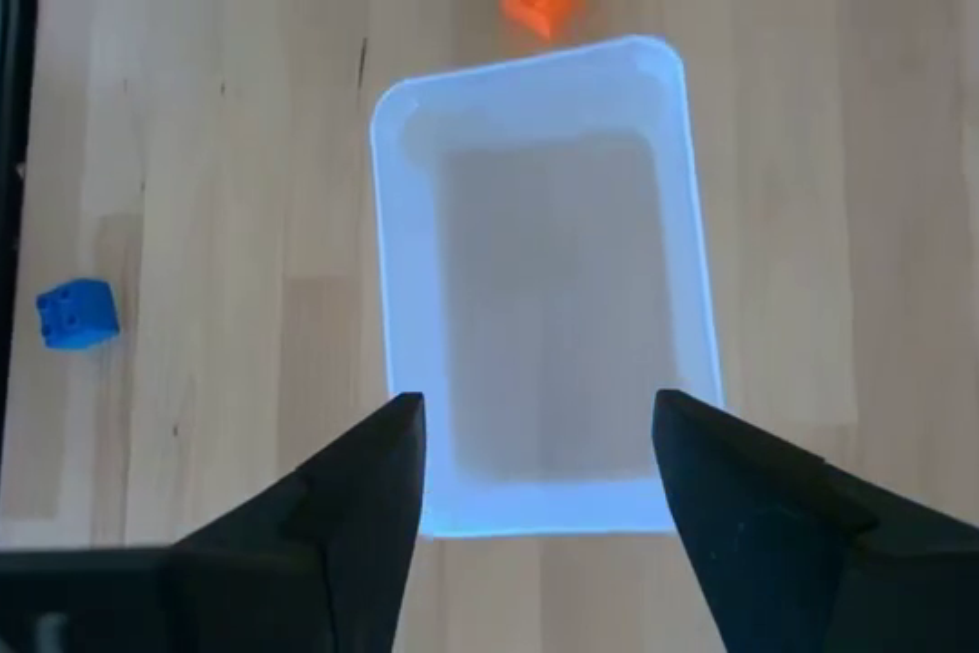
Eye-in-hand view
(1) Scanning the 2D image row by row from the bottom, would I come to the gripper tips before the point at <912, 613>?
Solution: no
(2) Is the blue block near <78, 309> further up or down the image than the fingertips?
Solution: up
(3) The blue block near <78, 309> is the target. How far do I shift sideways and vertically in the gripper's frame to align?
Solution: left: 24.2 cm; down: 5.0 cm
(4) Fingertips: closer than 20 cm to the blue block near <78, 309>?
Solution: no
